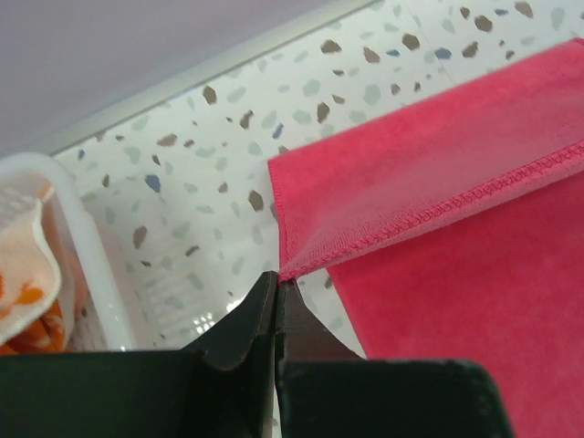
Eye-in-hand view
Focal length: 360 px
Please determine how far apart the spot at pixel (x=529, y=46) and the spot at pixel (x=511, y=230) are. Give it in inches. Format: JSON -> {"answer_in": 7.0}
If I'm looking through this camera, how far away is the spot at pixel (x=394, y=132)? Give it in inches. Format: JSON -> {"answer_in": 12.5}
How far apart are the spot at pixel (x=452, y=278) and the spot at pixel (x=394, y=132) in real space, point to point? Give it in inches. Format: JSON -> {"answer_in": 5.3}
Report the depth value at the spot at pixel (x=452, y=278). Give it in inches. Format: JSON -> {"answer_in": 11.6}
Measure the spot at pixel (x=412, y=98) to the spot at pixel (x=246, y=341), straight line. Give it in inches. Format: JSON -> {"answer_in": 12.4}
